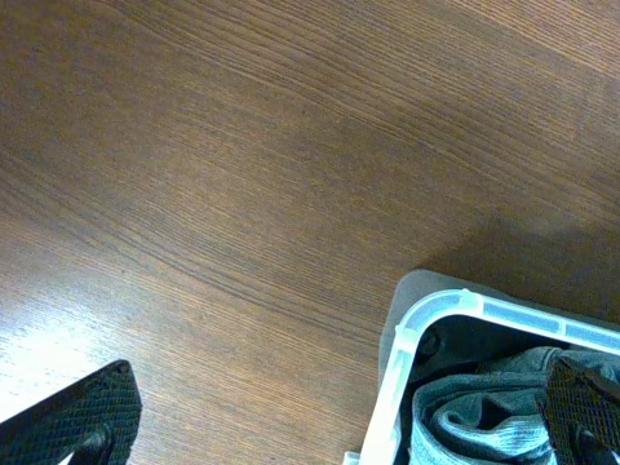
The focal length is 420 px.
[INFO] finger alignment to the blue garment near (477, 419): 2.6 in to the right, 4.1 in down
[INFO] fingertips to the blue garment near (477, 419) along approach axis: 3.0 in
